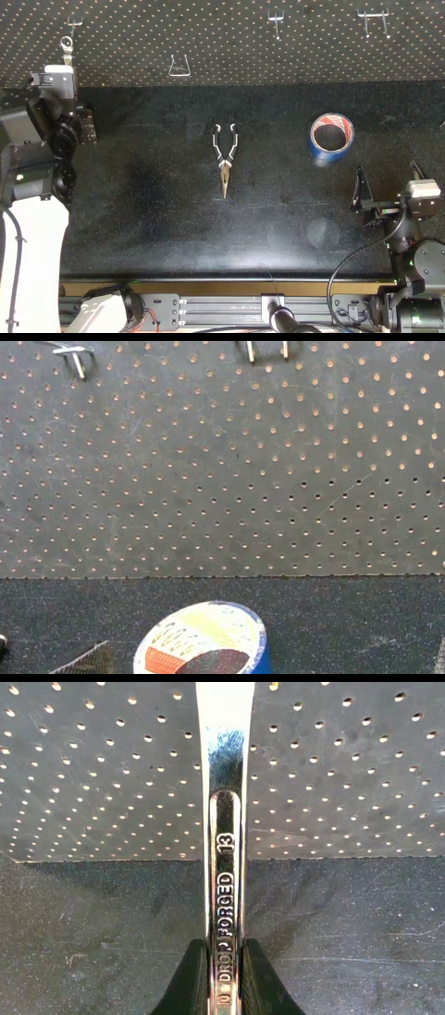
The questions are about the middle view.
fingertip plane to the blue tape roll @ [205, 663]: 13.0 cm
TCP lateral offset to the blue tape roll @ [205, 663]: 6.1 cm left
